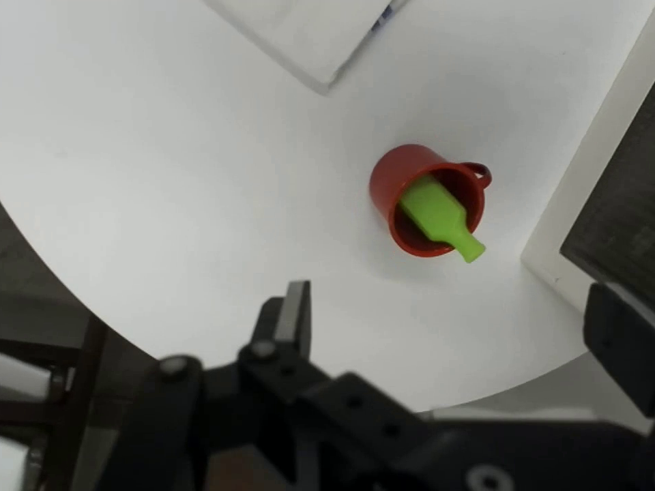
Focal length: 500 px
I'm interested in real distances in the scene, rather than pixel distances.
1. What distance is there between the point at (163, 418) and the point at (215, 346)?
Between the point at (163, 418) and the point at (215, 346), the distance is 47.6 cm.
2. Tell me the distance from the viewpoint to the point at (320, 468).
From where the picture was taken, the point at (320, 468) is about 10.0 cm away.
3. Give me the range from the camera to the point at (230, 142).
The point at (230, 142) has a depth from the camera of 45.6 cm.
4. Depth of the point at (484, 291) minus depth of the point at (613, 80)?
With the point at (613, 80) set to zero depth, the point at (484, 291) sits at 9.7 cm.
5. Need depth of the point at (215, 346) from the camera.
The point at (215, 346) sits 55.6 cm from the camera.
6. Is the point at (333, 333) further back in the scene than the point at (163, 418)? Reply YES or NO.
YES
7. Distance between the point at (484, 291) and the point at (333, 333) please
As the crow flies, the point at (484, 291) to the point at (333, 333) is 18.9 cm.
8. How much distance lies between the point at (320, 468) and the point at (230, 142), point to point?
The distance from the point at (320, 468) to the point at (230, 142) is 39.1 cm.
